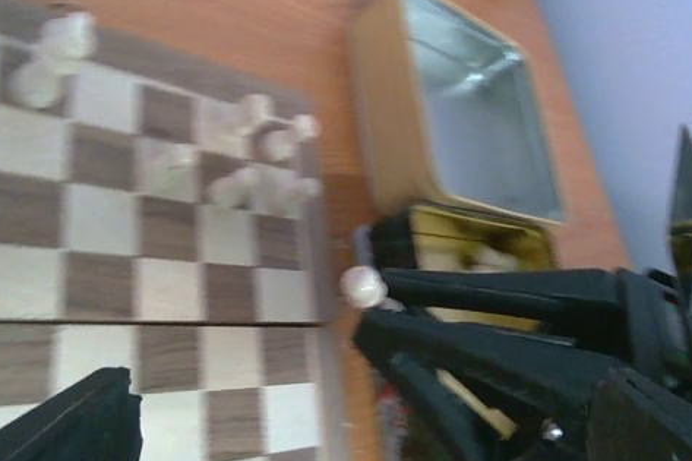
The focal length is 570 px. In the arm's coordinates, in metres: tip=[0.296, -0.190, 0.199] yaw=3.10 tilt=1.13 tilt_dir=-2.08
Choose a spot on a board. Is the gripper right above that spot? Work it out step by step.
Board: pixel (47, 268)
Where the gripper would land: (45, 458)
Gap right in the image ~ -0.017 m
Gap up in the image ~ 0.067 m
Image right, in the arm's axes = (cos(yaw), sin(yaw)) = (cos(3.10), sin(3.10)) = (-0.999, 0.042)
Image up, in the arm's axes = (-sin(yaw), cos(yaw)) = (-0.042, -0.999)
Move = gap right * image right + gap up * image up = -0.017 * (-0.999, 0.042) + 0.067 * (-0.042, -0.999) = (0.014, -0.068) m
Target = tip + move = (0.296, -0.190) + (0.014, -0.068) = (0.310, -0.258) m
Length of the move = sqrt(0.014**2 + (-0.068)**2) = 0.069 m
Lined up (within 0.02 m)? 0.069 >= 0.02, so no
